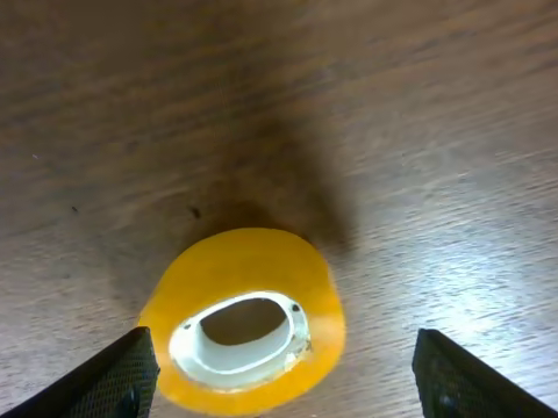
end effector to the yellow roll located at (244, 322) axial: 0.024 m
hand lateral shift for the yellow roll located at (244, 322): Left: 0.014 m
